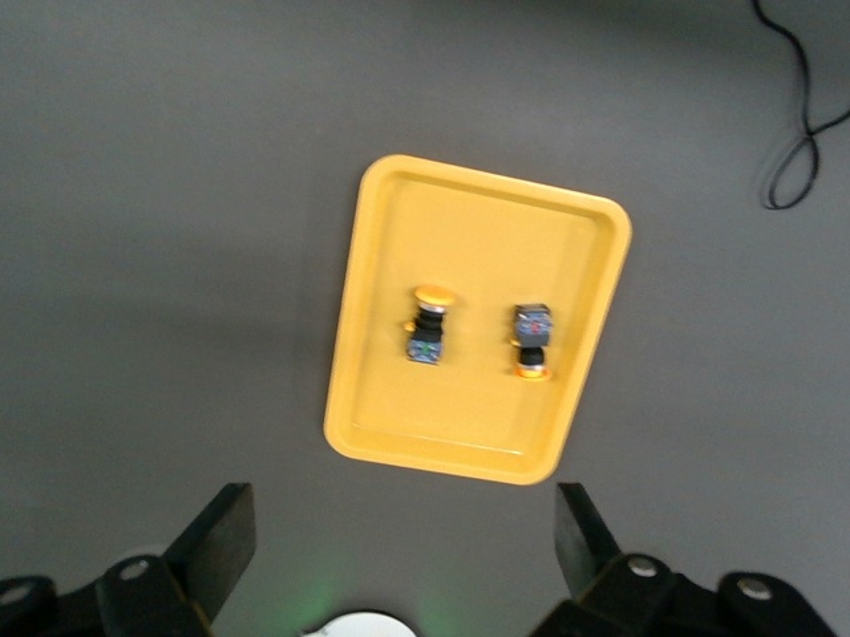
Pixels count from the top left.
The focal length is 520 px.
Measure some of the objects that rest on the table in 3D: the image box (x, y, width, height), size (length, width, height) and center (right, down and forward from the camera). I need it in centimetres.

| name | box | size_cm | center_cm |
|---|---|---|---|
| yellow plastic tray | [324, 155, 307, 329] | [33.1, 26.5, 2.9] | [4.5, 1.7, 54.9] |

